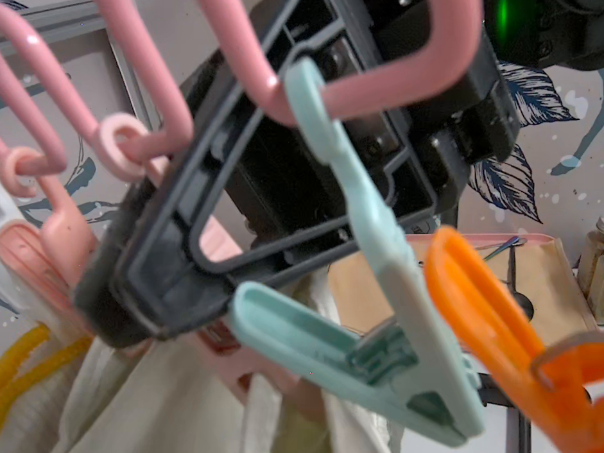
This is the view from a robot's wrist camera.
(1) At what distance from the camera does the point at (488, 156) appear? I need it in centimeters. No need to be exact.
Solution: The camera is 13 centimeters from the point at (488, 156).
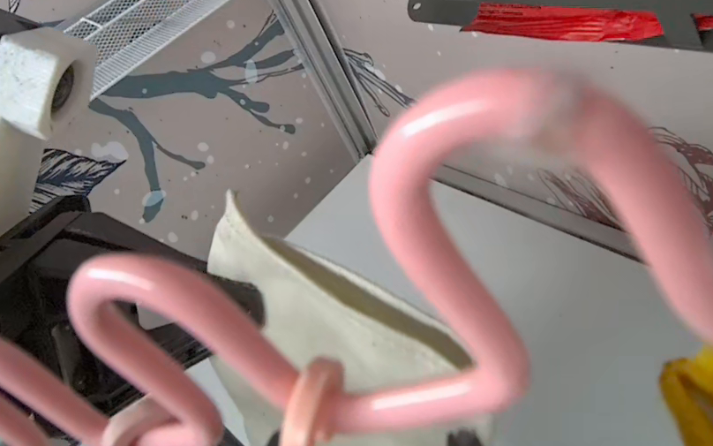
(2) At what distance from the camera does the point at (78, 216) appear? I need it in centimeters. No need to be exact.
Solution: The camera is 26 centimeters from the point at (78, 216).
